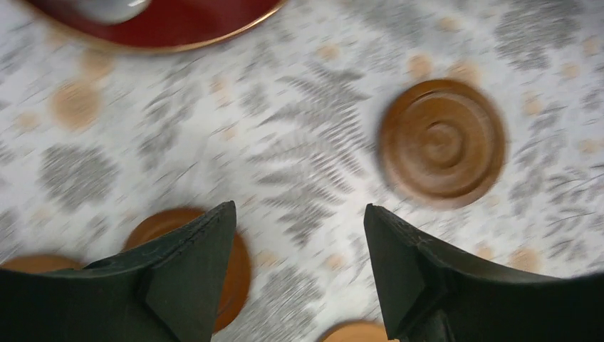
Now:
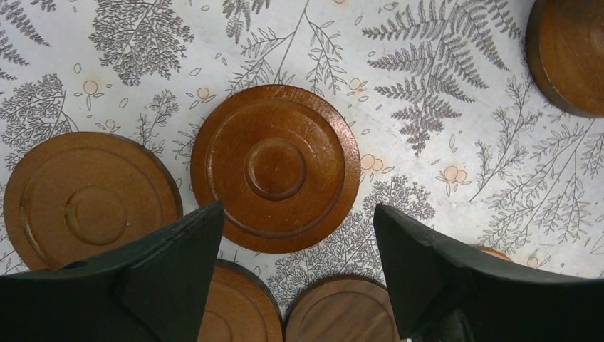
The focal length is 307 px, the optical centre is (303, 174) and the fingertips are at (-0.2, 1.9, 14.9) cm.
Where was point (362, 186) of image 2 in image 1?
[258, 279]
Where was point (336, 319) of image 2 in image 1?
out of view
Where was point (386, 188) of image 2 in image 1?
[278, 279]
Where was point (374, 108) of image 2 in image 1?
[263, 215]
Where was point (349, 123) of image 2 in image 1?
[244, 229]
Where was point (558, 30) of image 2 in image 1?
[399, 146]
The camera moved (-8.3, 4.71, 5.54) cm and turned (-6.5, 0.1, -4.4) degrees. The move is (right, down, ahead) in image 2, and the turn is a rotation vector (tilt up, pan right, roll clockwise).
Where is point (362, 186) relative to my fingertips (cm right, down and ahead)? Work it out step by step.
Same point in image 1: (258, 279)
Lens distortion: small
Without the rotation = (258, 279) rotated by (6.5, -0.1, 4.4) degrees = (252, 238)
Disparity in x = 252 - 362 = -110 px
Pixels from centre = 252 - 303 = -51 px
Depth = (focal length * move right - pixels from centre * move ahead) / disparity = (307 * (-8.3) - (-51) * 5.54) / (-110) = (-2548.1 - (-282.54)) / (-110) = -2265.56 / (-110) = 20.6 cm
Right of the camera = (x - centre x) * depth / focal length = (362 - 303) * 20.6 / 307 = 4.0 cm
Down from the camera = (y - centre y) * depth / focal length = (186 - 174) * 20.6 / 307 = 0.8 cm
From the fingertips = (right, down, depth) - fingertips = (4.0, 0.8, 20.6) - (-0.2, 1.9, 14.9) = (4.2, -1.1, 5.7) cm
If I closed now, would that point be between the fingertips? no
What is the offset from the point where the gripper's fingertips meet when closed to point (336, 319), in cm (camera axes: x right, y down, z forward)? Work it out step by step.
Same point in image 1: out of view, so can't triangulate
Depth ≈ 21.7 cm
Right of the camera ≈ 2.4 cm
Down from the camera ≈ 10.4 cm
From the fingertips = (right, down, depth) - fingertips = (2.4, 10.4, 21.7) - (-0.2, 1.9, 14.9) = (2.6, 8.5, 6.8) cm
If I closed now, would that point be between the fingertips? no
